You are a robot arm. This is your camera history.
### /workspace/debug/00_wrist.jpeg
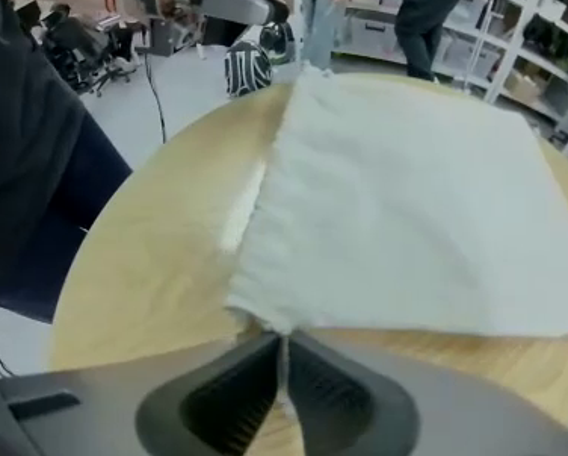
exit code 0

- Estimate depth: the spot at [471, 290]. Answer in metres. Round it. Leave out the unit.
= 0.11
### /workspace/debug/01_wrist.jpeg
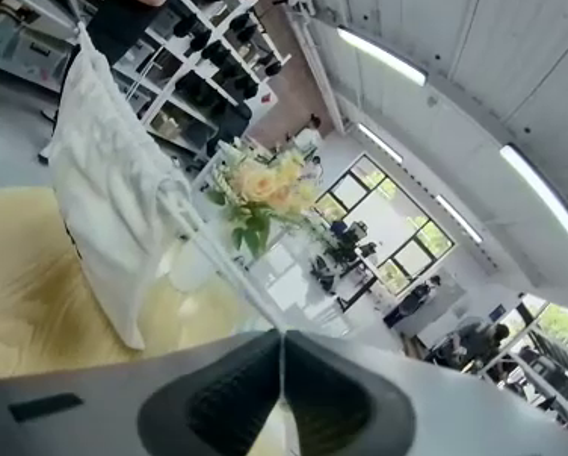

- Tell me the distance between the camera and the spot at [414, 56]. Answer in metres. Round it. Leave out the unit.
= 2.04
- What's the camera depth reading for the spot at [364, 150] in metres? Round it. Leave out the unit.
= 4.77
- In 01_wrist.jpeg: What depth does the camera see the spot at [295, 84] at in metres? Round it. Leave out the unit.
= 4.05
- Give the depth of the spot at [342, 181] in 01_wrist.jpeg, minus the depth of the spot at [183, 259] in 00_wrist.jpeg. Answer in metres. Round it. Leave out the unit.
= 4.81
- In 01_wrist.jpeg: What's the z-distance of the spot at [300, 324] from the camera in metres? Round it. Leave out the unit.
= 2.26
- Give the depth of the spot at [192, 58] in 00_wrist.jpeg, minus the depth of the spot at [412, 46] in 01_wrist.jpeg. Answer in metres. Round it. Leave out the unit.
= 0.35
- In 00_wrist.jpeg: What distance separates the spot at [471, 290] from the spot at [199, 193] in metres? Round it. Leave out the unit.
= 0.20
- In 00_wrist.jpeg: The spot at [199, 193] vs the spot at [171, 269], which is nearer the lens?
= spot at [171, 269]
